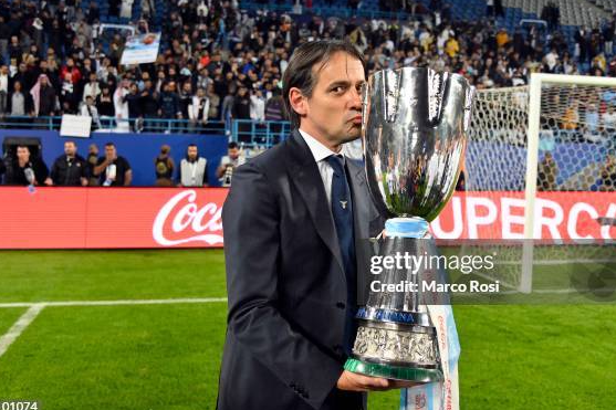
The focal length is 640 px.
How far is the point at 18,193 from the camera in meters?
9.33

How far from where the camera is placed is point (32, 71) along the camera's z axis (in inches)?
542

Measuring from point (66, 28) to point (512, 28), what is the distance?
675 inches

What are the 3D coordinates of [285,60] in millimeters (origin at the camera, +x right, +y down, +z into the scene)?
(-605, -3958, 17461)

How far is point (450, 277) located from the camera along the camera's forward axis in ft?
5.12

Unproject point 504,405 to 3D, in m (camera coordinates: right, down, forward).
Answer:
(1.27, 1.29, 4.17)

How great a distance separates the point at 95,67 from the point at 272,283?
15.3 m

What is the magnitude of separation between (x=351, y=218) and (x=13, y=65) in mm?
14753

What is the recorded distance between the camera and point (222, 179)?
475 inches

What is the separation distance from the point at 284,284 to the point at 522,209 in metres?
7.78

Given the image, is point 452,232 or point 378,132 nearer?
point 378,132

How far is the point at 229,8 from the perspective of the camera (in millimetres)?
19995

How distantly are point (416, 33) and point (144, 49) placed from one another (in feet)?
34.7

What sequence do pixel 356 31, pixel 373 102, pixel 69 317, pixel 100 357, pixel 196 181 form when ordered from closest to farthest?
pixel 373 102, pixel 100 357, pixel 69 317, pixel 196 181, pixel 356 31

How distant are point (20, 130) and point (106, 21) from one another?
746 cm

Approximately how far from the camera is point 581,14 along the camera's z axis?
27.4 m

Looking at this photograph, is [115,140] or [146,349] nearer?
[146,349]

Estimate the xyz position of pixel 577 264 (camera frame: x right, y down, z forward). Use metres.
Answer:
(3.80, 0.84, 9.12)

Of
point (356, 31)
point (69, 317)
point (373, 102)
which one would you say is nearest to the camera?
point (373, 102)

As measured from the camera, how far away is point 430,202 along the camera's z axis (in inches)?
52.6

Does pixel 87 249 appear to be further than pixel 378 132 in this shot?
Yes

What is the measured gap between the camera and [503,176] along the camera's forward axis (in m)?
9.07

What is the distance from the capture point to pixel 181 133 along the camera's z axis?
14.5 m
